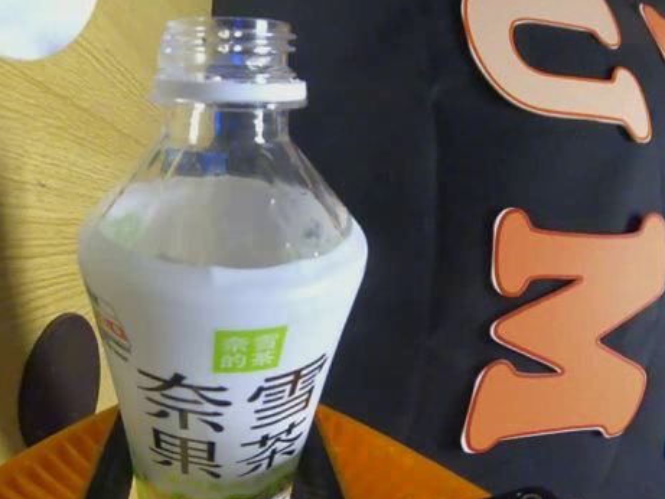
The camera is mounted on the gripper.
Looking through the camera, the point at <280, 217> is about 7.5 cm away.
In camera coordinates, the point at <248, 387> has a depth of 7.9 cm.
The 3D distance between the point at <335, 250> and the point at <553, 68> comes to 57.2 cm.
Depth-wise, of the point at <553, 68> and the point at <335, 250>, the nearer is the point at <335, 250>.
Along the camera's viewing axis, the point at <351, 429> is 12.5 cm out.
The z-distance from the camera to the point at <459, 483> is 9.6 cm.
